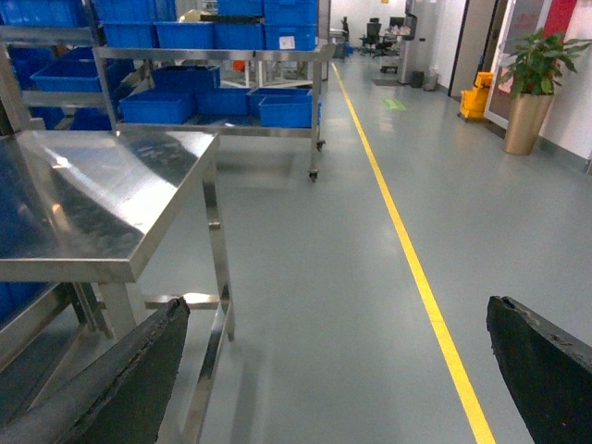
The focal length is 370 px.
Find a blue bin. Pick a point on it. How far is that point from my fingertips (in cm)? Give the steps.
Where the fingertips would meet: at (334, 314), depth ≈ 10.1 cm
Blue bin: at (171, 30), depth ≈ 238.5 cm
Forward = object depth - fingertip depth = 238.5 - 10.1 = 228.4 cm
Right of the fingertips ≈ -84.7 cm
Down from the fingertips ≈ -131.9 cm
Distance = √(forward² + right² + down²) = √(228.4² + (-84.7)² + (-131.9)²) = 277.0 cm
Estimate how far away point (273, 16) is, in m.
2.40
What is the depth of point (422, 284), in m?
1.72
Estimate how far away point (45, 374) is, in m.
1.16
